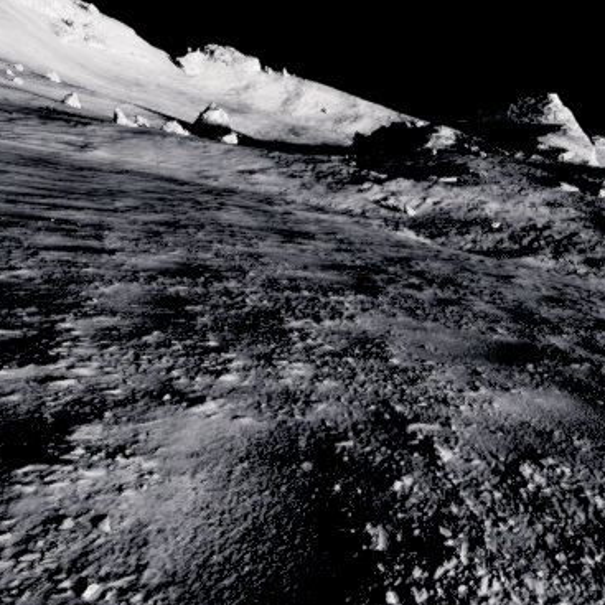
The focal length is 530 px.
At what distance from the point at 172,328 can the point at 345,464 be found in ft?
5.52

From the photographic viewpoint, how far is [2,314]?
294 centimetres

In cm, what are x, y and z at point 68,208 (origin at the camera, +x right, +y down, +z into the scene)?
(-333, -130, 858)

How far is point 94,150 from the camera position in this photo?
29.0 m

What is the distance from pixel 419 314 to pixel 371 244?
312 inches

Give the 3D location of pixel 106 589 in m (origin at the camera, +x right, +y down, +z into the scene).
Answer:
(-0.40, 0.60, 1.10)

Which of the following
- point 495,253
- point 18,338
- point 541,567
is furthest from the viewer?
point 495,253

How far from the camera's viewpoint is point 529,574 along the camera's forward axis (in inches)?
50.9

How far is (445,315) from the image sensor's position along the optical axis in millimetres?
5528

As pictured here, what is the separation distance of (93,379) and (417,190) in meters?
34.7

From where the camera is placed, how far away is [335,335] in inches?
146

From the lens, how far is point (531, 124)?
235 ft

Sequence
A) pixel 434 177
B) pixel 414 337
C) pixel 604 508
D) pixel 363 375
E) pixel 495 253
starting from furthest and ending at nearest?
pixel 434 177, pixel 495 253, pixel 414 337, pixel 363 375, pixel 604 508

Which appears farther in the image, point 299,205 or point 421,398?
point 299,205

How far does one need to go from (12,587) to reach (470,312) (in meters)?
5.66

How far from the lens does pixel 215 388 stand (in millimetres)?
2339

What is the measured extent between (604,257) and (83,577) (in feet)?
90.2

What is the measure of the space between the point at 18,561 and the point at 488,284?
369 inches

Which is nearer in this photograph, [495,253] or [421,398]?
[421,398]

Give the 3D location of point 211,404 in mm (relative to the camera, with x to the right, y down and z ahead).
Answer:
(-350, 416, 2153)

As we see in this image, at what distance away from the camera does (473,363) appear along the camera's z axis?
11.9 ft

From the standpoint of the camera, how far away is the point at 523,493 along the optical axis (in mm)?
1756

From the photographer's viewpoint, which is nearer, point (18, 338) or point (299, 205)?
point (18, 338)
